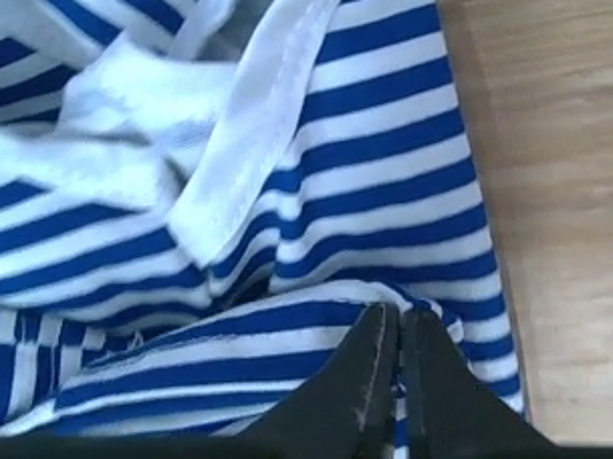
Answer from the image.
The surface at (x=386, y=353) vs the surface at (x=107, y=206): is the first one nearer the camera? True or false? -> true
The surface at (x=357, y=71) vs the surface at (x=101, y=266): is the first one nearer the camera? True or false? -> true
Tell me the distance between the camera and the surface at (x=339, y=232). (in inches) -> 6.1 in
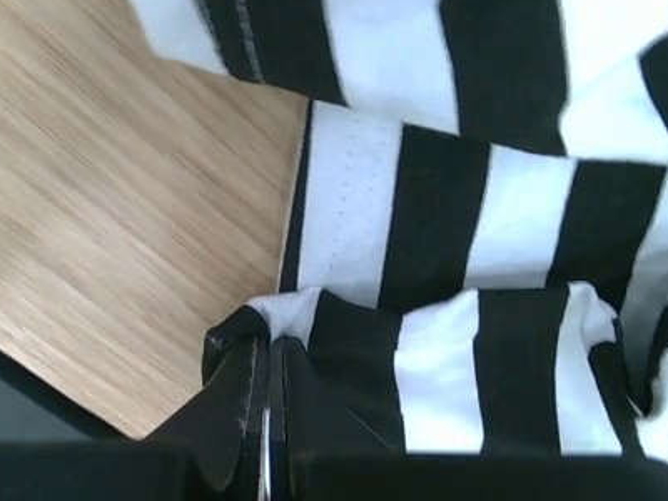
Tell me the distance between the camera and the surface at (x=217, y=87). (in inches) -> 5.1 in
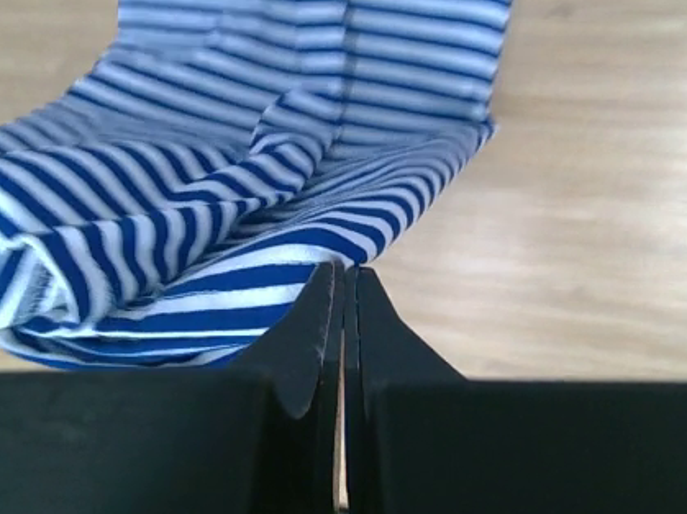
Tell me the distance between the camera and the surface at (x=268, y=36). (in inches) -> 10.4 in
